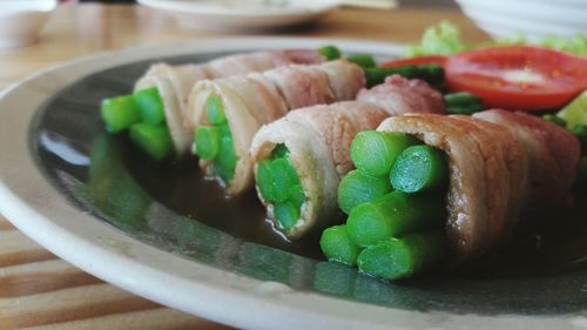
The estimated width of the green bean near (395, 216) is 1 centimetre.
The distance between the lens and the tomato slice near (415, 61) is 36 centimetres.
Looking through the camera, the pork slice wrapped roll near (493, 169) is about 24 centimetres away.
The width of the pork slice wrapped roll near (493, 169) is 3 centimetres.
The green bean near (395, 216) sits 22 centimetres from the camera.
